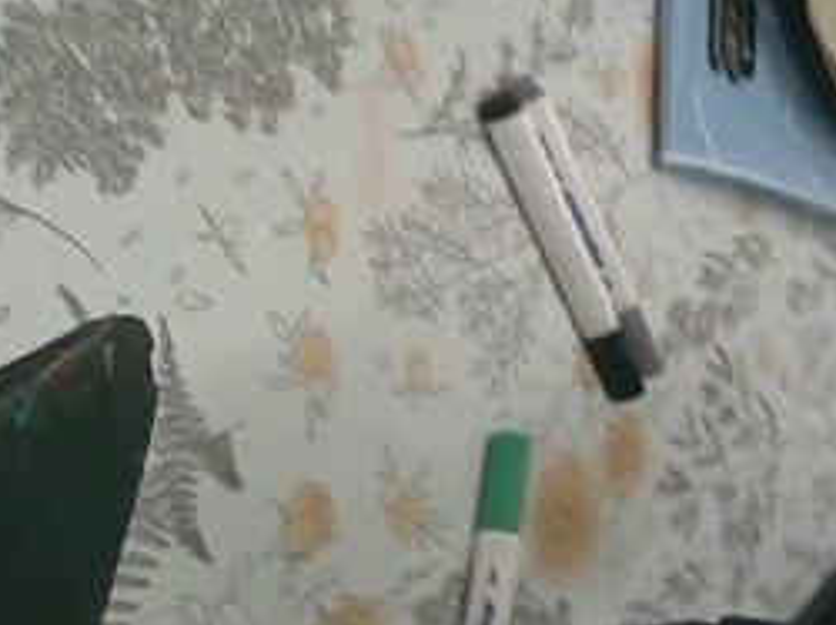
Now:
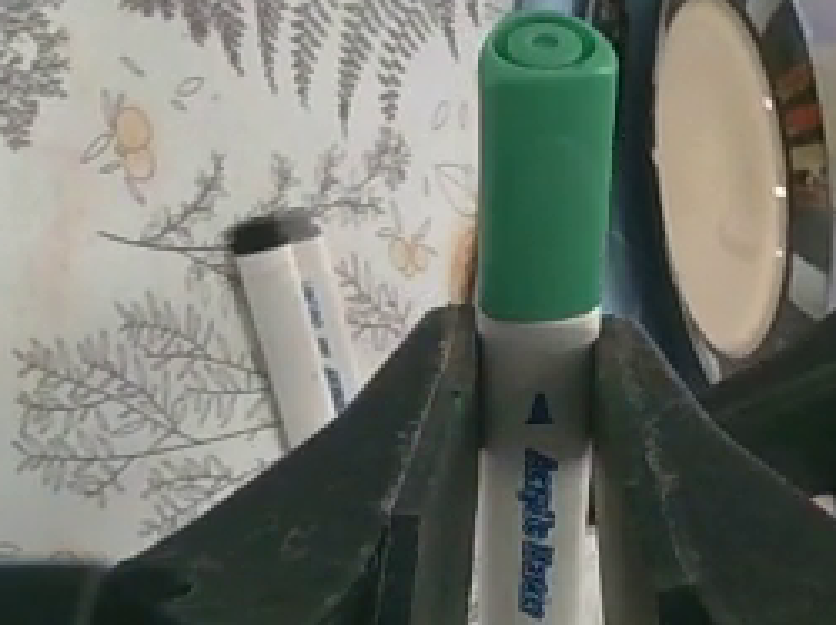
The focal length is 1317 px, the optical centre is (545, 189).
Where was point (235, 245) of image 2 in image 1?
[484, 115]
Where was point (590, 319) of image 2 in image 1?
moved
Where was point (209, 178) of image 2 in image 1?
[457, 70]
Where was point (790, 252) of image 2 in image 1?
out of view
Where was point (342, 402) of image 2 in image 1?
[578, 214]
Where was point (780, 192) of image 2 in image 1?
out of view
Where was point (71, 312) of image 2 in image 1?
[390, 195]
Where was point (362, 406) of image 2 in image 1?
on the gripper
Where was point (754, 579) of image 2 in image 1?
on the gripper
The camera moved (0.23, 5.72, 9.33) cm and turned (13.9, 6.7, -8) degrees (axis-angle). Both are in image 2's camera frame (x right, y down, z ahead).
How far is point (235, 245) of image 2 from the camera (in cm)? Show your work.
Match in image 1: (484, 115)
Lens distortion: small
Without the rotation = (484, 115) rotated by (-13.9, -6.7, 8) degrees = (314, 419)
Disparity in y = 419 - 245 = 174 px
Pixels from centre = 419 - 189 = 230 px
Depth = (focal length × move down - pixels from centre × move ahead) / disparity = (1317 × 5.72 - 230 × 9.33) / 174 = (7533.24 - 2145.9) / 174 = 5387.34 / 174 = 31.0 cm
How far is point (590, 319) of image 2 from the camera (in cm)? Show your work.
Match in image 1: it moved, so can't triangulate
Estimated depth ≈ 13.4 cm
